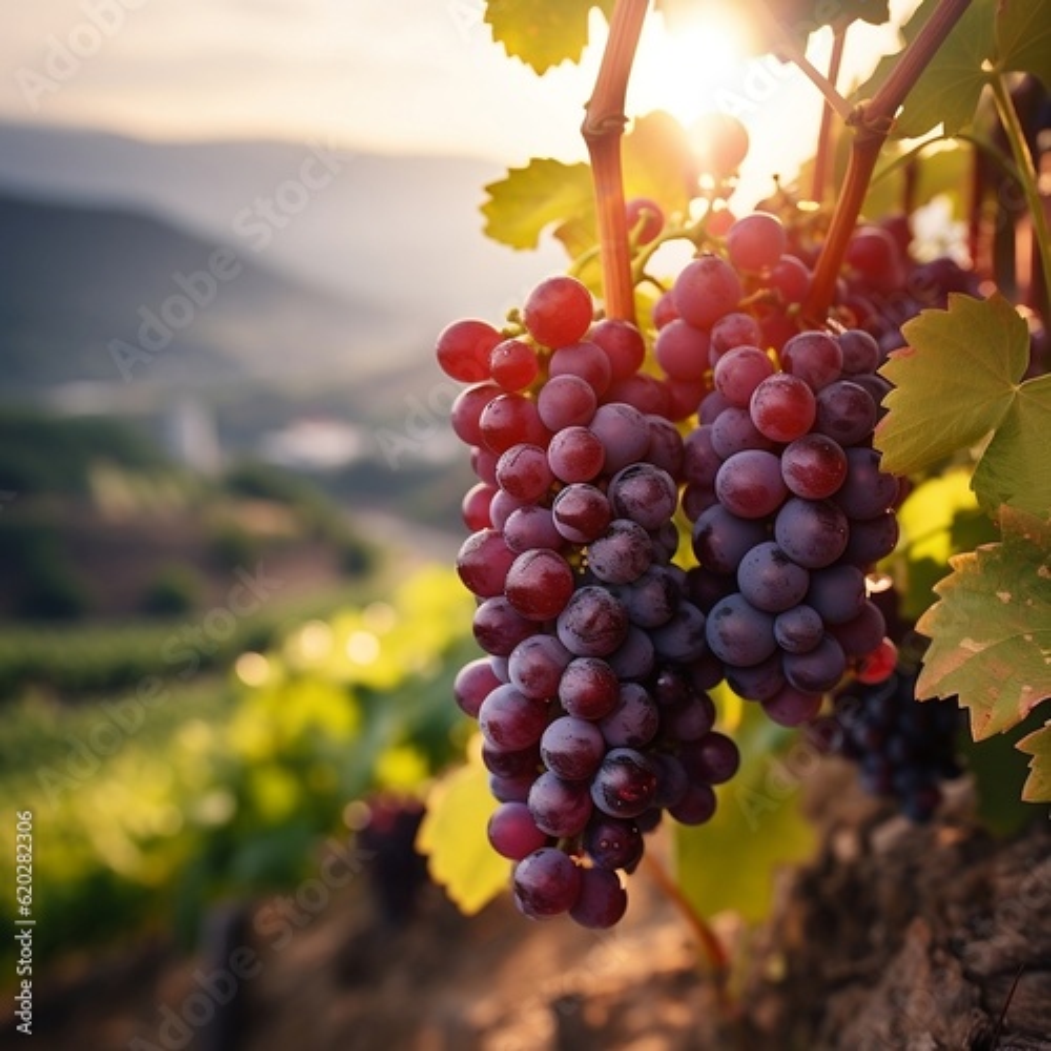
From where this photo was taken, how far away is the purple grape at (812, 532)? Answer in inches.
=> Close to 16.5 inches.
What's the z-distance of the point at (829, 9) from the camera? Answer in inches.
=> 18.3 inches.
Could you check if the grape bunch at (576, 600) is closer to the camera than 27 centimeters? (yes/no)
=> no
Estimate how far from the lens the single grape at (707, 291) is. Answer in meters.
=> I'd estimate 0.447 meters.
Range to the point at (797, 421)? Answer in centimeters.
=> About 42.0 centimeters.
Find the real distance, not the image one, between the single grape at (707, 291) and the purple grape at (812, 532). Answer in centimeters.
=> 7.5 centimeters or so.
